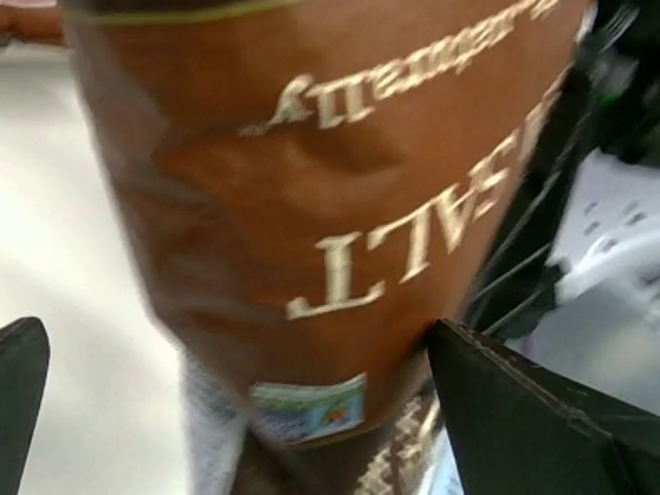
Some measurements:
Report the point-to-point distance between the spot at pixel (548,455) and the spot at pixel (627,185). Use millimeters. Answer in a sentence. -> The distance from the spot at pixel (548,455) to the spot at pixel (627,185) is 438 mm.
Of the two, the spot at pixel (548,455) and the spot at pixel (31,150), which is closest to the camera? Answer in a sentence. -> Between the spot at pixel (31,150) and the spot at pixel (548,455), the nearer to the camera turns out to be the spot at pixel (548,455).
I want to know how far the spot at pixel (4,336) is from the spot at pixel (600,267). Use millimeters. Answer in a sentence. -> Measured in 3D, the distance from the spot at pixel (4,336) to the spot at pixel (600,267) is 460 mm.
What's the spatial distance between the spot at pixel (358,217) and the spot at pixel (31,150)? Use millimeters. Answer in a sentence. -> The Euclidean distance from the spot at pixel (358,217) to the spot at pixel (31,150) measures 485 mm.
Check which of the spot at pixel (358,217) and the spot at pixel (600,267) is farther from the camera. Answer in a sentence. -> Depth comparison of the spot at pixel (358,217) and the spot at pixel (600,267): the farther is the spot at pixel (600,267).
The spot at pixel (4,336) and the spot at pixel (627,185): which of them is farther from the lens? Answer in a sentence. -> Of the spot at pixel (4,336) and the spot at pixel (627,185), the one farther from the camera is the spot at pixel (627,185).
